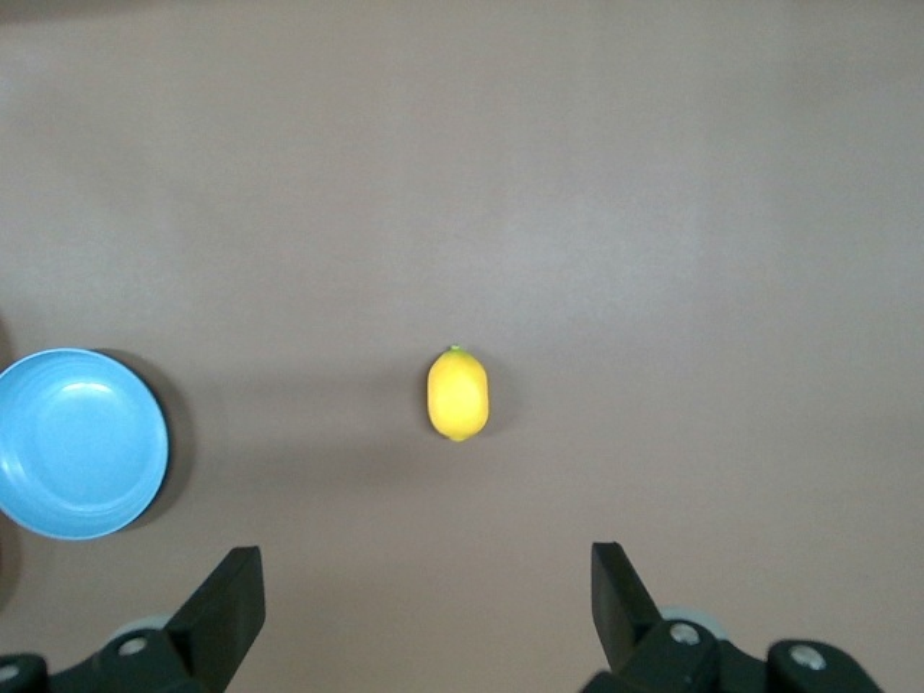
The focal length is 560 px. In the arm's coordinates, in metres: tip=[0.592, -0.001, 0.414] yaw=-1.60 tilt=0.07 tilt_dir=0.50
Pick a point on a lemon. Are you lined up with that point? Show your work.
Lemon: pixel (456, 381)
Spot straight below the gripper: (463, 391)
Gap right in the image ~ -0.006 m
Gap up in the image ~ 0.009 m
Image right, in the arm's axes = (cos(yaw), sin(yaw)) = (cos(-1.60), sin(-1.60)) = (-0.029, -1.000)
Image up, in the arm's axes = (-sin(yaw), cos(yaw)) = (1.000, -0.029)
Move = gap right * image right + gap up * image up = -0.006 * (-0.029, -1.000) + 0.009 * (1.000, -0.029) = (0.009, 0.006) m
Goal = tip + move = (0.592, -0.001) + (0.009, 0.006) = (0.601, 0.005) m
Length of the move = sqrt(0.009**2 + 0.006**2) = 0.011 m
Lined up (within 0.02 m)? 0.011 < 0.02, so yes
